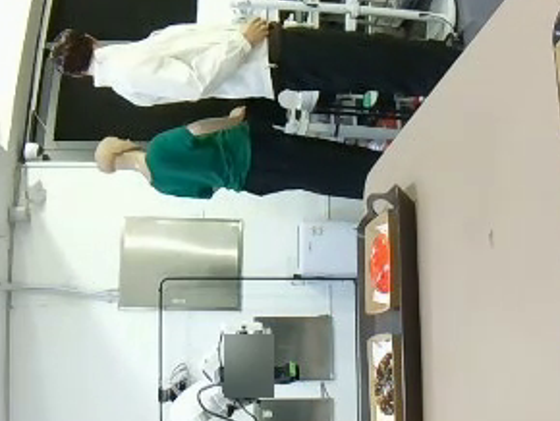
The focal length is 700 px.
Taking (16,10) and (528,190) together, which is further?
(16,10)

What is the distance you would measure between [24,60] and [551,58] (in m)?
4.535

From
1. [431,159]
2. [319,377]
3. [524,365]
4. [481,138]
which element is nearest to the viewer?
[524,365]

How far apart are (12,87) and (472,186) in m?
4.271

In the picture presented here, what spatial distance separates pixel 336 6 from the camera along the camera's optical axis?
3237mm

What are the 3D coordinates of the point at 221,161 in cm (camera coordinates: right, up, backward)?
(-25.1, 20.9, -295.7)

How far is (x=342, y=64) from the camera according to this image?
2.533 m

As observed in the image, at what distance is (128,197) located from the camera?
457.6cm

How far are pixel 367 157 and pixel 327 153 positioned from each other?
7.84 inches

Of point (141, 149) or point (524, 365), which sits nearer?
point (524, 365)

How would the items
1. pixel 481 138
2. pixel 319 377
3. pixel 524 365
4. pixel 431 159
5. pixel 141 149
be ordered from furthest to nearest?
pixel 319 377 → pixel 141 149 → pixel 431 159 → pixel 481 138 → pixel 524 365

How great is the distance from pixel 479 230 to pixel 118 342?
153.10 inches

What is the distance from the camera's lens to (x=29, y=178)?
4.575m

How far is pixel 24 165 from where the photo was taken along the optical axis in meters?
4.614

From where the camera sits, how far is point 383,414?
99.9 cm

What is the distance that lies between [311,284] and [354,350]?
1.652 feet

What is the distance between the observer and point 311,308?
4.446 metres

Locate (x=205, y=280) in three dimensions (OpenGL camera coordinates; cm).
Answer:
(-47.9, -44.2, -445.4)

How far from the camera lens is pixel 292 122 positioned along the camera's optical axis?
3351 mm

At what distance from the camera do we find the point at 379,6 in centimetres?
342.9

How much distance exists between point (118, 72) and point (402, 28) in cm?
153.8

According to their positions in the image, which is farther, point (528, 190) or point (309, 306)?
point (309, 306)

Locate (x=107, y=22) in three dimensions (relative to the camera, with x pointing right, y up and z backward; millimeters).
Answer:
(-1293, 1398, -4992)
